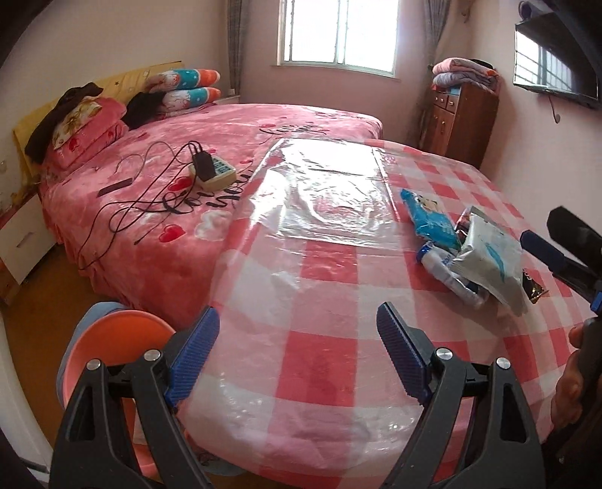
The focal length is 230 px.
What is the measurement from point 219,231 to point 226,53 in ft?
10.25

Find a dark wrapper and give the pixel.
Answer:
(532,288)

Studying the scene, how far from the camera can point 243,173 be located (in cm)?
61.2

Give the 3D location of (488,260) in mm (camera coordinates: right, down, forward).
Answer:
(187, 15, 169)

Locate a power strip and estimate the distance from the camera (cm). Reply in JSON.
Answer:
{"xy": [215, 175], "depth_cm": 54.1}

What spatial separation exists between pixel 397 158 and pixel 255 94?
9.145ft

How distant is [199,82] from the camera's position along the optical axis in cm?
158.6

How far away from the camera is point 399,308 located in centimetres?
19.2

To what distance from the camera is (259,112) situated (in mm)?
1379

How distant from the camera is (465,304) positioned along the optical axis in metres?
0.19

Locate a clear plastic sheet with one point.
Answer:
[335,196]

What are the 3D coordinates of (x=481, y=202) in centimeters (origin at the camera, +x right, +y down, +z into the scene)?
(38.3, -9.1, 36.5)

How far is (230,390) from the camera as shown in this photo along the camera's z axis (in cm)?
12.9

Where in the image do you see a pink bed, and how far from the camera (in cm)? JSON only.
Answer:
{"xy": [196, 211], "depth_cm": 46.2}

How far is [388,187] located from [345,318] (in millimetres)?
270

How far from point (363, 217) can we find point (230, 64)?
3136mm

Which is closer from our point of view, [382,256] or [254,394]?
[254,394]

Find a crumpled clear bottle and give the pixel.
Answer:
(448, 275)

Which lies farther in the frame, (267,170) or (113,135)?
(113,135)

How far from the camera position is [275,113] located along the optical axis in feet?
4.29

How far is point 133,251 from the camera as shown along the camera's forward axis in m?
0.38

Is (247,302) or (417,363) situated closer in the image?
(417,363)

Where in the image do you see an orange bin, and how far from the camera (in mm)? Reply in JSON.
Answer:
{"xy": [113, 350], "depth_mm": 237}
